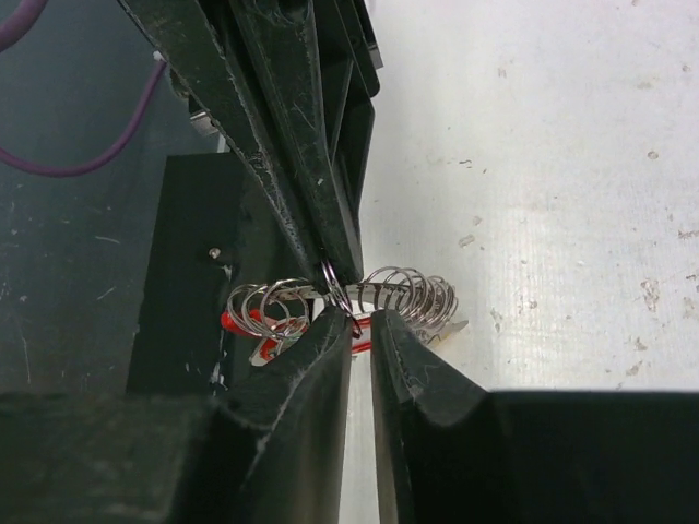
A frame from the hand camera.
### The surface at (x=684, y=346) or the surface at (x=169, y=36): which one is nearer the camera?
The surface at (x=169, y=36).

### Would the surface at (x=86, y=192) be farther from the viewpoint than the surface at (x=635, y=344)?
Yes.

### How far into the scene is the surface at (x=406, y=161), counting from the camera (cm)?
36.2 centimeters.

